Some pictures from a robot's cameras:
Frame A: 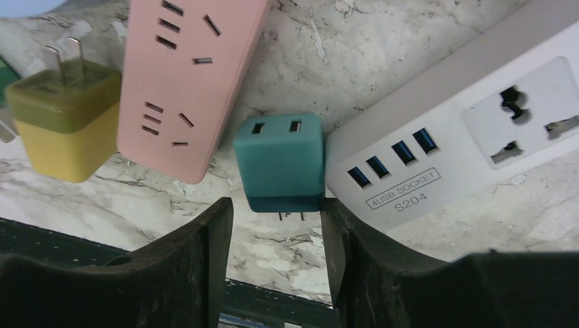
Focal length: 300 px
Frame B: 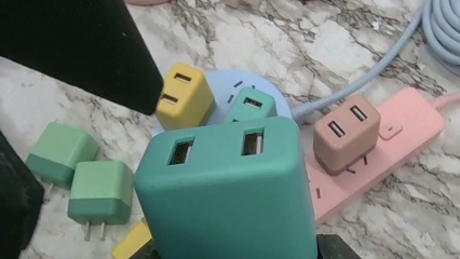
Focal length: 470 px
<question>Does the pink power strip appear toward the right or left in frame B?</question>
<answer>right</answer>
